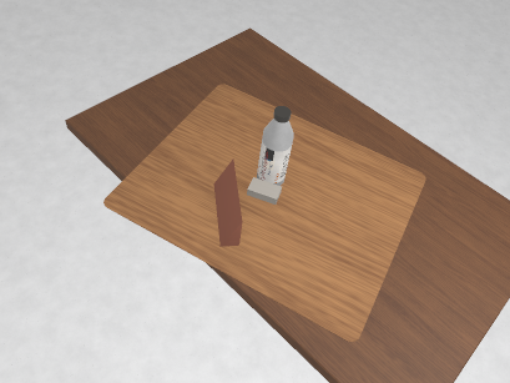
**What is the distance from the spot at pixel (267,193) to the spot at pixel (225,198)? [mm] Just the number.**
87

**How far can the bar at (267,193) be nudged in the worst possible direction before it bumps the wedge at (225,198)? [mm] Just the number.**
27

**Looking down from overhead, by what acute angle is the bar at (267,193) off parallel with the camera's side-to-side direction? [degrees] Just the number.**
20

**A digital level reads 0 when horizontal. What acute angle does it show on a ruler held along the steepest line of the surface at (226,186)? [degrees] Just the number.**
65

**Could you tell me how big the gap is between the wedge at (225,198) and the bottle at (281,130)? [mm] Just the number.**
54

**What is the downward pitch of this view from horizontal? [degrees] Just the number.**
52

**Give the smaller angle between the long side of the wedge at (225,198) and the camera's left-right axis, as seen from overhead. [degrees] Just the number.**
82

